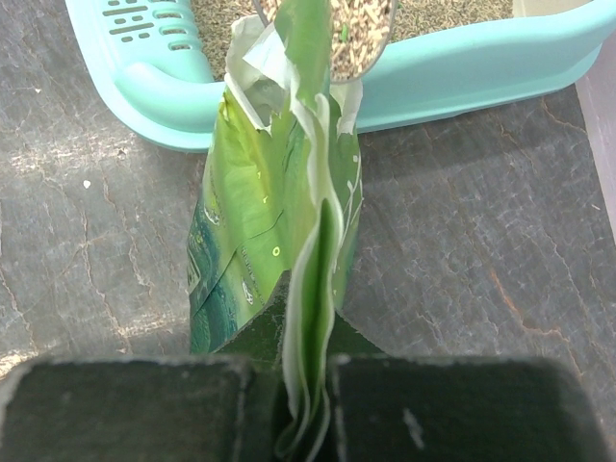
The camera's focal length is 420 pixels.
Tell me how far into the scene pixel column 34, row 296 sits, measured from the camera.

It's roughly 0.369 meters from the lens.

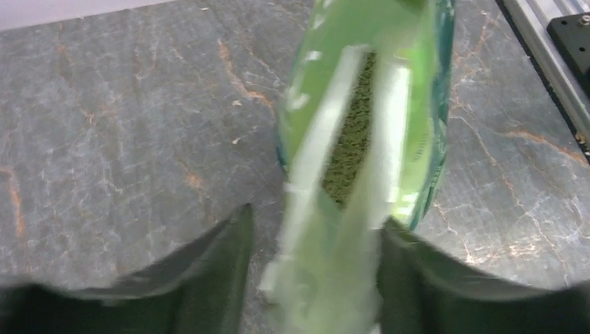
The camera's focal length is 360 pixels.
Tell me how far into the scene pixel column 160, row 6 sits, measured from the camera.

It's roughly 0.473 meters from the lens.

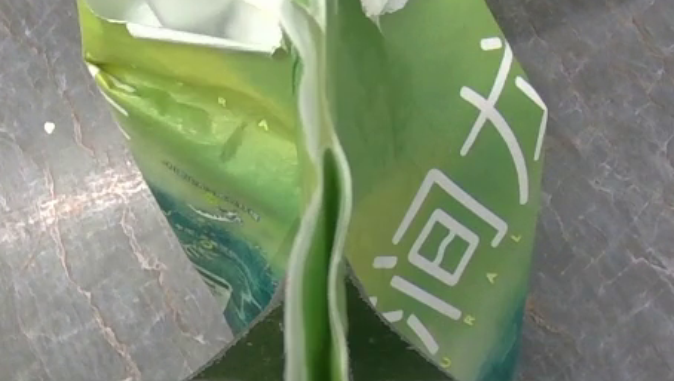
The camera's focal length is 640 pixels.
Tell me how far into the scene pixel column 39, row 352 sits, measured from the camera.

It's roughly 0.351 meters from the lens.

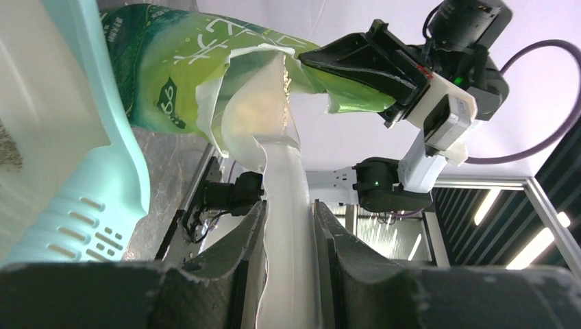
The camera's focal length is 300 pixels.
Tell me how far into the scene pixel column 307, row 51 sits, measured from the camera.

It's roughly 0.324 meters from the lens.

